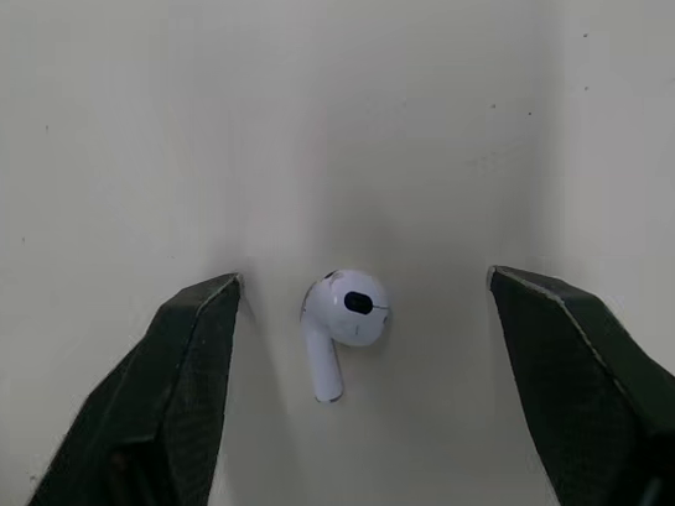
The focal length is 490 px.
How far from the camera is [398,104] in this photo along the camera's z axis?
0.097 metres

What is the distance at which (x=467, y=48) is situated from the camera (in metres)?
0.096

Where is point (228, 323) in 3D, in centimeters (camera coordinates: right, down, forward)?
(-2.0, 1.3, 9.0)

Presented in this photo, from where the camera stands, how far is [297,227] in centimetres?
10.1

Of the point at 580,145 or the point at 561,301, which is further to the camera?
the point at 580,145

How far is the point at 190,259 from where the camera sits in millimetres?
102

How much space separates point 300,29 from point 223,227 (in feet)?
0.140

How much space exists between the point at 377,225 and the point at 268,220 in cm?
2.3

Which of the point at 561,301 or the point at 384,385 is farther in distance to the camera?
the point at 384,385

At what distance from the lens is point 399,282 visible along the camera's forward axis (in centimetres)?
10.4

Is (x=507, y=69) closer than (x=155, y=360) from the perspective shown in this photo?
No

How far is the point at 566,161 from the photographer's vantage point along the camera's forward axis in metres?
0.102

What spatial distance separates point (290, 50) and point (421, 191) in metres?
0.039

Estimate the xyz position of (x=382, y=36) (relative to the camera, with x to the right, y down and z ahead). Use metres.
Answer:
(0.009, -0.043, 0.094)

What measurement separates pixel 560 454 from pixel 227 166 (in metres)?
0.079

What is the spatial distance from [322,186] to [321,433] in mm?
56

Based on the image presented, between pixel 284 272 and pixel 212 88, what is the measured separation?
40 mm

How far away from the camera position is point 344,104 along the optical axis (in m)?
0.097

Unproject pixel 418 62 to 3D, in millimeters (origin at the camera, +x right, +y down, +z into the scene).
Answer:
(16, -38, 96)

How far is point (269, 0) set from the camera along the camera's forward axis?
0.302ft

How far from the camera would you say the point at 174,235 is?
0.333 feet
